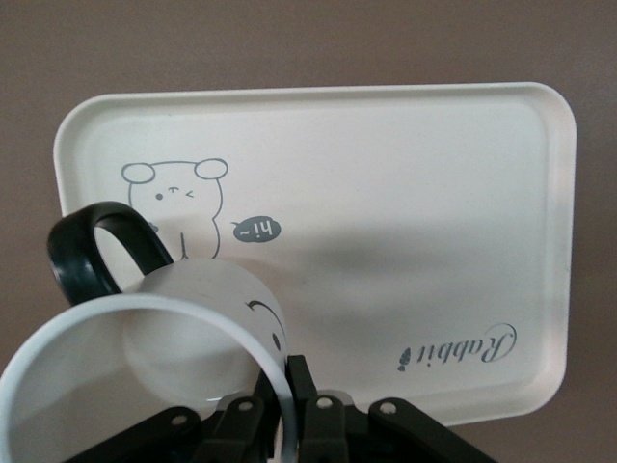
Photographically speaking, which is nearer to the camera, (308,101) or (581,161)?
(308,101)

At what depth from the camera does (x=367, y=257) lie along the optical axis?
0.24m

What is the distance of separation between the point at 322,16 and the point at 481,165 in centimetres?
13.3

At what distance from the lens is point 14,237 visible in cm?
21.1

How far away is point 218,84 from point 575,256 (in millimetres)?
259

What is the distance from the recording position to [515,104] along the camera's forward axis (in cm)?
23.4

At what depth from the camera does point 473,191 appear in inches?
9.40

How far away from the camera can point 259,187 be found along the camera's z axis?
8.72 inches

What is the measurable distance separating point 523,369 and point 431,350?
0.07 m

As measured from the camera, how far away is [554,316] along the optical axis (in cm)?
25.7

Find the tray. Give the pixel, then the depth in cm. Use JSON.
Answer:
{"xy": [387, 173], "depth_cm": 23.0}

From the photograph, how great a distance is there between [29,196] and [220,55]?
0.13m

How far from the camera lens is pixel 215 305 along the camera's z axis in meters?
0.12

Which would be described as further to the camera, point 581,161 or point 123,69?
point 581,161

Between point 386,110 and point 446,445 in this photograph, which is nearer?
point 446,445

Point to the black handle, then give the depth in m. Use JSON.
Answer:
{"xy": [92, 256], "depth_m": 0.119}

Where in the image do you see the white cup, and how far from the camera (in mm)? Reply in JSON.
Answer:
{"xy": [193, 337], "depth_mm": 199}

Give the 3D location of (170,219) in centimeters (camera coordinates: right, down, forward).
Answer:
(-8.2, -0.9, 21.7)

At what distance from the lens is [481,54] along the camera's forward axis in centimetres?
22.9

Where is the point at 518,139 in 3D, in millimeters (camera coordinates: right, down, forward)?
(132, -62, 237)
